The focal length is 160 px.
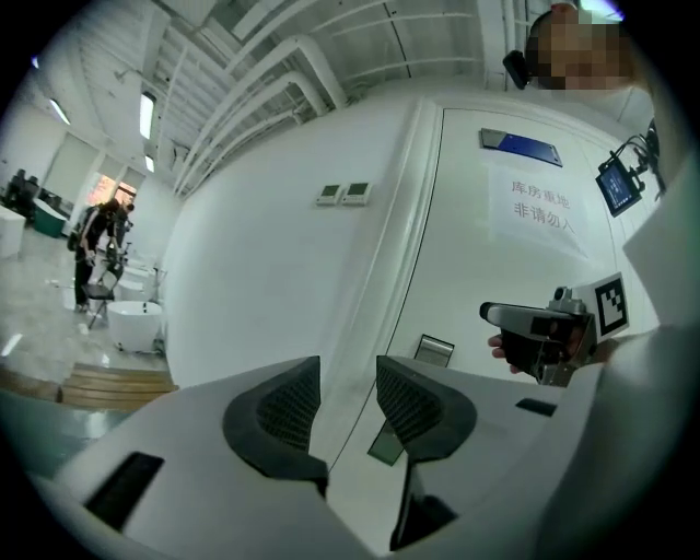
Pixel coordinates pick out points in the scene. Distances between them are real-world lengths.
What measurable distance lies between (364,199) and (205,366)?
1.170 meters

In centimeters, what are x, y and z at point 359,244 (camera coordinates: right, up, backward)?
(2.7, 9.6, -44.9)

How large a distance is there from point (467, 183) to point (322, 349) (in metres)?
0.601

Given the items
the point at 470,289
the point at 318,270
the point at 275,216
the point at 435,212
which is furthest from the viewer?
the point at 275,216

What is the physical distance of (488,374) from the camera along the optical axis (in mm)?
251

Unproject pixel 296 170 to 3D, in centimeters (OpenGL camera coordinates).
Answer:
(-25.9, 53.8, -70.9)

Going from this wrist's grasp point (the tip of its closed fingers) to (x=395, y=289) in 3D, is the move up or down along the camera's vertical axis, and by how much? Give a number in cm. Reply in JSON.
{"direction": "up", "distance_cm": 3.0}

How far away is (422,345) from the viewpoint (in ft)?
1.050

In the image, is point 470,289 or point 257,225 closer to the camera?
point 470,289

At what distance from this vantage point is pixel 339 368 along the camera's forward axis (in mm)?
370

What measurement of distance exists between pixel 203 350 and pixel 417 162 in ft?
4.403

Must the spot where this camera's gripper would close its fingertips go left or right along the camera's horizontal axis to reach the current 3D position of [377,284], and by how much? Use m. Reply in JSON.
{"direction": "right", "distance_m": 0.058}

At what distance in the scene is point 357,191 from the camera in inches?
19.42

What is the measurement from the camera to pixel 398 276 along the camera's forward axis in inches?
14.86

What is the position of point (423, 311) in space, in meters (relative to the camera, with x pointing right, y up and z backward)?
(0.163, -0.071, -0.343)

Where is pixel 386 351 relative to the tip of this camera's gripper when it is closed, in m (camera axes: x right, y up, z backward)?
(0.076, -0.112, -0.244)

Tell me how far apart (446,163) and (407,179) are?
14.7 centimetres

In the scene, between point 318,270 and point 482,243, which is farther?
point 318,270

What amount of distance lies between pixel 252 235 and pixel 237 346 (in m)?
0.512

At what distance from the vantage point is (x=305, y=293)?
0.489 m

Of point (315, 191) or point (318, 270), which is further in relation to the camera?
point (315, 191)

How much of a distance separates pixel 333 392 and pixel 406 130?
887mm

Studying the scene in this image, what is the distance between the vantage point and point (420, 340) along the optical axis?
0.327m

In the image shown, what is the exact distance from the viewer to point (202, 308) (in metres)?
0.836

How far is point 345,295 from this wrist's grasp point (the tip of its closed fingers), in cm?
31.4

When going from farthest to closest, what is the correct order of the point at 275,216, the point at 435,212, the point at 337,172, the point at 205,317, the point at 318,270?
the point at 205,317
the point at 275,216
the point at 337,172
the point at 318,270
the point at 435,212

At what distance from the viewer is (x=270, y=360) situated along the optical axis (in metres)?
0.491
